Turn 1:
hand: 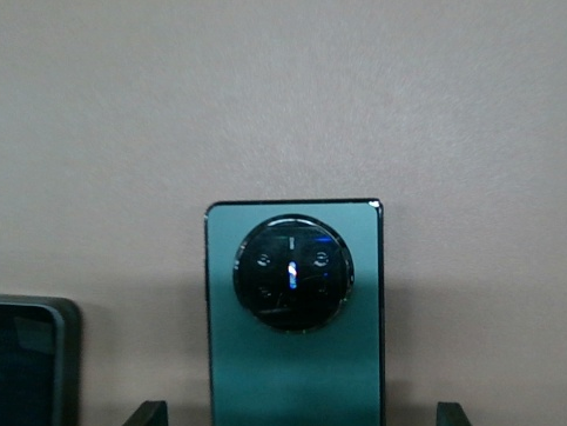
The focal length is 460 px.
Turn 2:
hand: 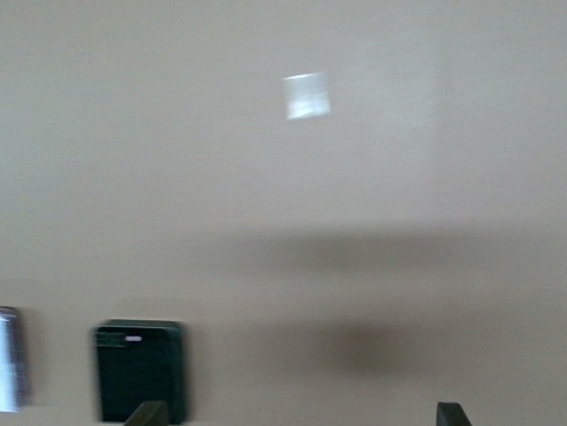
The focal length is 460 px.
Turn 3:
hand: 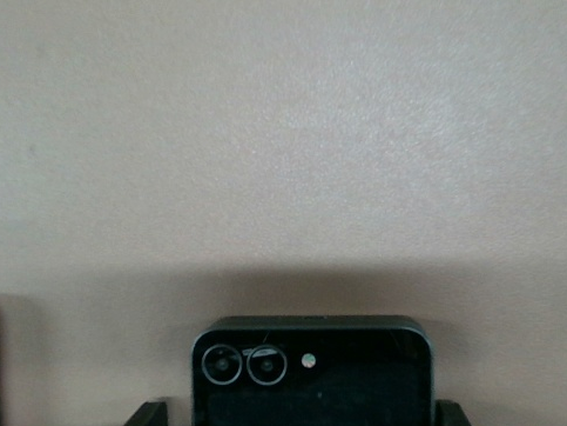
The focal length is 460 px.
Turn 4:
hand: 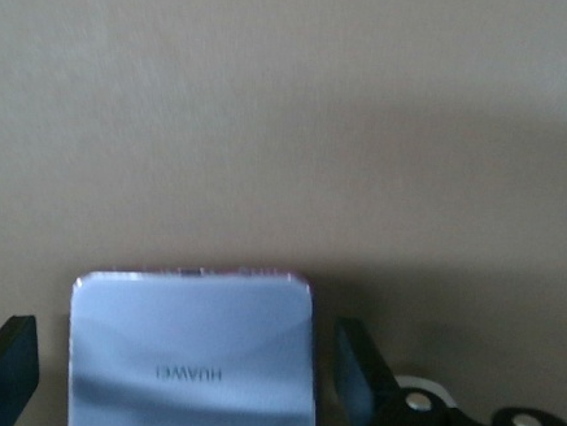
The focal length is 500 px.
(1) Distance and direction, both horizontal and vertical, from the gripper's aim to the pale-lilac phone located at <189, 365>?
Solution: 0.002 meters right; 0.003 meters down
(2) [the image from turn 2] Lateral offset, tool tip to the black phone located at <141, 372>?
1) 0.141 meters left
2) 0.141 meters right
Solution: 1
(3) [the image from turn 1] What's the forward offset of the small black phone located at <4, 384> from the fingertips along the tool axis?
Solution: 0.016 meters
